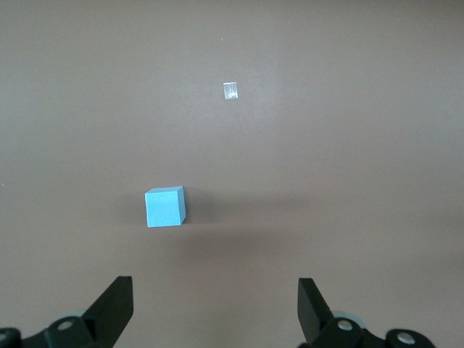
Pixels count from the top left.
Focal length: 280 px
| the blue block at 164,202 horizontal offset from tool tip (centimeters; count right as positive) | -11.1 |
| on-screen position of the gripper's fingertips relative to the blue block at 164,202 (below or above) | below |
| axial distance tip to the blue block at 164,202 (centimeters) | 32.5 |
